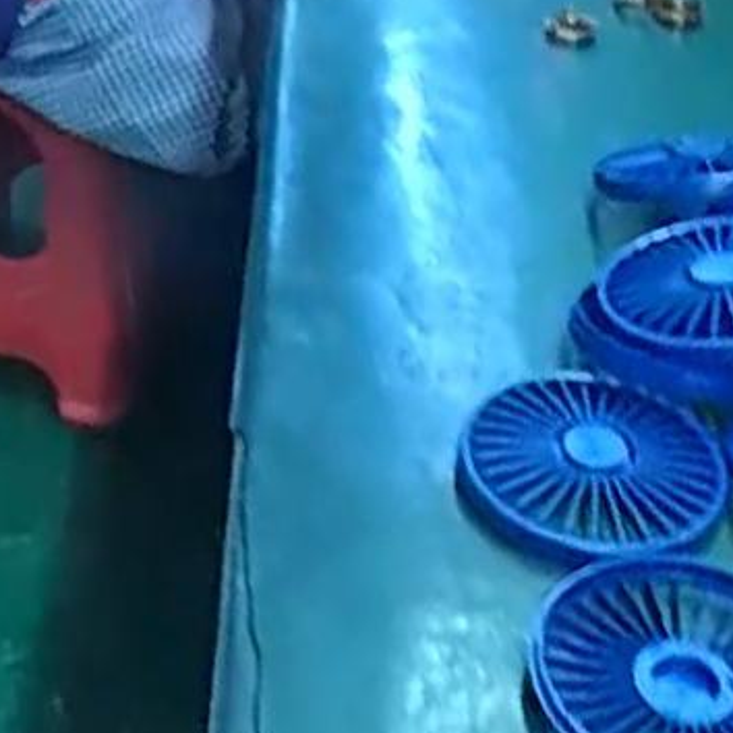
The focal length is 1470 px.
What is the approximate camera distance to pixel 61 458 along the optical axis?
1472 mm

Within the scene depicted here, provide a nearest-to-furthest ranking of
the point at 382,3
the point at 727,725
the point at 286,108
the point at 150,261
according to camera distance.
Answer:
1. the point at 727,725
2. the point at 286,108
3. the point at 382,3
4. the point at 150,261

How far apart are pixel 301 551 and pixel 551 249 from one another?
0.212m

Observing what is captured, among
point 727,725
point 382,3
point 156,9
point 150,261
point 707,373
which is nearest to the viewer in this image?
point 727,725

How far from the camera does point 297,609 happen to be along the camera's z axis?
46.8 cm

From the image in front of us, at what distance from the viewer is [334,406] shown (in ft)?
1.810

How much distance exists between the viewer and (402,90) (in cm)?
73.2

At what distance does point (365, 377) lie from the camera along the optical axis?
1.858 feet

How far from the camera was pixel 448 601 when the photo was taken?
48.5cm

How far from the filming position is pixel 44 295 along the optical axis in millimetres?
1464

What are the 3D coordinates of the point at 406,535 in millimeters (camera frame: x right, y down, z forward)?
(13, 57, 507)

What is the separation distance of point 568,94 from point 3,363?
35.60 inches

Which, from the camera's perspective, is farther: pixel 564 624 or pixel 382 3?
pixel 382 3

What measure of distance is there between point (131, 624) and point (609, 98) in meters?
0.747

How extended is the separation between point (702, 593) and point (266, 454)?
153mm

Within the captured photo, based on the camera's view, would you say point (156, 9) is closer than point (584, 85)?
No

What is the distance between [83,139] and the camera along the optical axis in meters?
1.316

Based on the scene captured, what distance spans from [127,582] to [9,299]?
32.4 cm

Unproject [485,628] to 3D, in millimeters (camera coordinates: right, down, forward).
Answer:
(37, 82, 475)

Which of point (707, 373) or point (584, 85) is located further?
point (584, 85)

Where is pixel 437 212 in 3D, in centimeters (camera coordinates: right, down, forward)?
(3.1, -6.8, 64.9)

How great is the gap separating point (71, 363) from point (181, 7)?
401 mm

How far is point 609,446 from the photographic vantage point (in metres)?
0.511
